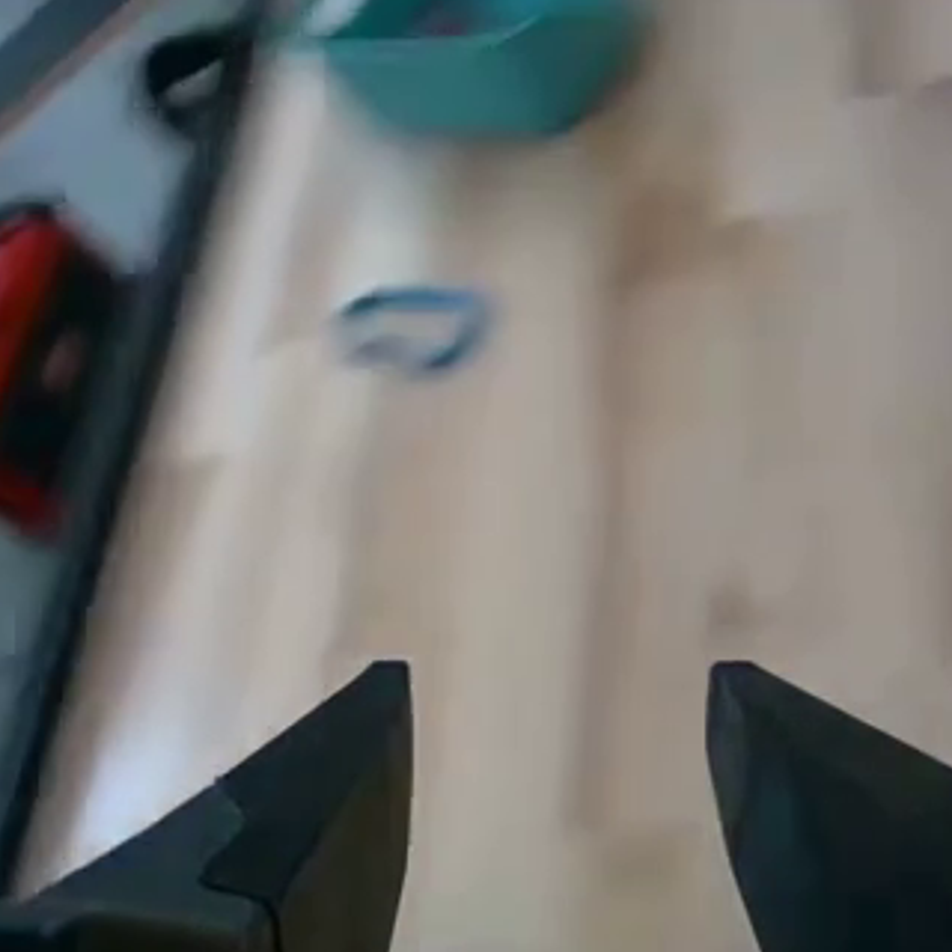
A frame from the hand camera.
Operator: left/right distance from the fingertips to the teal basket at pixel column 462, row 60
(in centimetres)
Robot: left 1.7cm
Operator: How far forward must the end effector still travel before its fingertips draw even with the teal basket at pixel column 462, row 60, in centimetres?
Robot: approx. 33.0cm
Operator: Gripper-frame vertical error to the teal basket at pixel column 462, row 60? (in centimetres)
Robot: up 10.2cm
